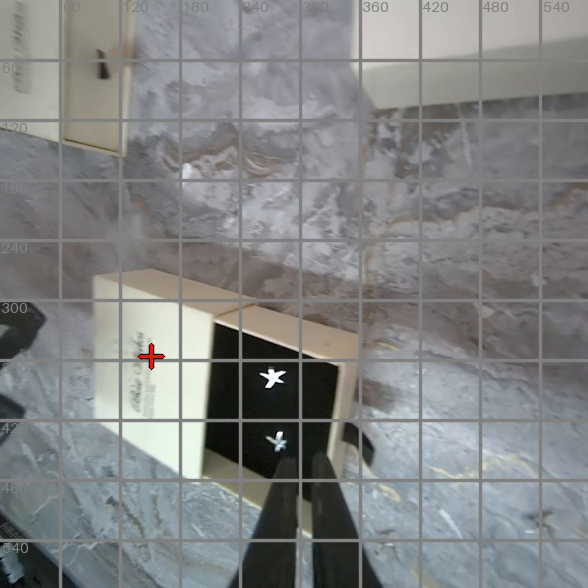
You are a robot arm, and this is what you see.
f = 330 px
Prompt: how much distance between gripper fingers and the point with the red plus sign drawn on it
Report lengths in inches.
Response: 4.0 inches.

